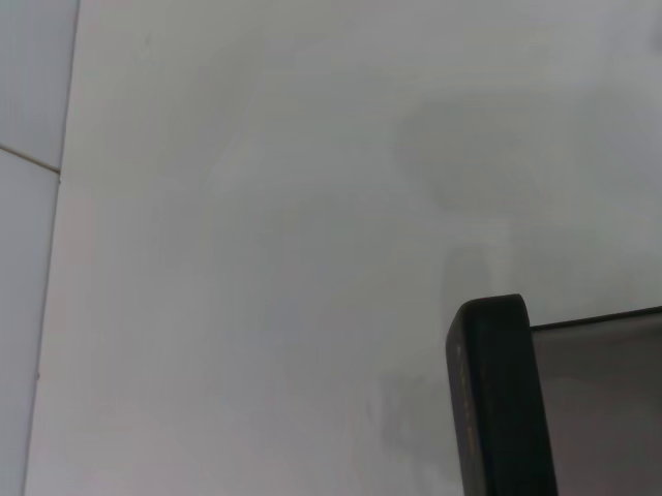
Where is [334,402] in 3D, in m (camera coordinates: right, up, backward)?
(0.006, -0.084, -0.348)

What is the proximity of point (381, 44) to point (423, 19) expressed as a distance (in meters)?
0.03

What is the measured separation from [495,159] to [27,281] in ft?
1.07

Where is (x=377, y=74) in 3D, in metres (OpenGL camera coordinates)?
(0.033, 0.111, -0.398)

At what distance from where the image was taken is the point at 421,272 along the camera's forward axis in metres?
0.35

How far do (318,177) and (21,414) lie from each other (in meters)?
0.26

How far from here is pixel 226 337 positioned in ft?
1.29

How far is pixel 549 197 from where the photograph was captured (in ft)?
1.08

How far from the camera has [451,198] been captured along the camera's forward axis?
353 mm

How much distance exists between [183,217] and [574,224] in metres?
0.25

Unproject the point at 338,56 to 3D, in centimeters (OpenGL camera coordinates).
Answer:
(1.0, 12.7, -41.3)

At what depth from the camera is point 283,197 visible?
1.316 feet

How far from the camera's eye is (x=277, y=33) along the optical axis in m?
0.44

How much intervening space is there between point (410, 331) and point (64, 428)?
9.93 inches

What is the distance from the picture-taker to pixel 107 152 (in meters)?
0.48

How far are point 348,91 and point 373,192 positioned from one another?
7.3 cm

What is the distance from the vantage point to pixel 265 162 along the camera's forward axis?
41.4 centimetres

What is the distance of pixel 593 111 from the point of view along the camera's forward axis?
1.090 feet
